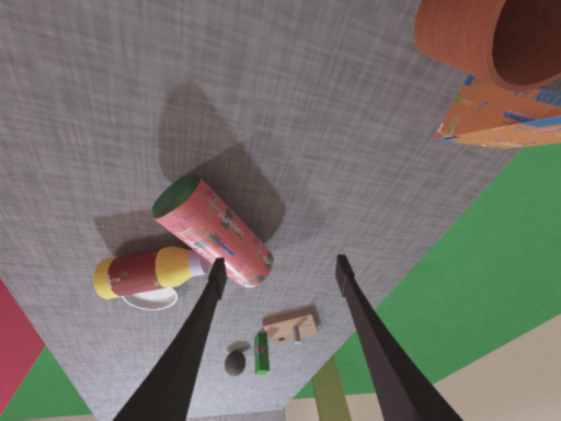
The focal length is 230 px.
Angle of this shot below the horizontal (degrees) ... 52 degrees
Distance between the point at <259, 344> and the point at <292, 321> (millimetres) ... 81 mm
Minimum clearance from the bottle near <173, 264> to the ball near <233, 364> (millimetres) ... 265 mm
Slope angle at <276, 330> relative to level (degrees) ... 0 degrees
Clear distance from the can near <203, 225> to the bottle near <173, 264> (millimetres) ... 9 mm
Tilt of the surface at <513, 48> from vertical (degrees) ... 8 degrees
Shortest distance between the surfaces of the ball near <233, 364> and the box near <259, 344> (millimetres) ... 45 mm
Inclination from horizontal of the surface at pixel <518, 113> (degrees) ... 90 degrees
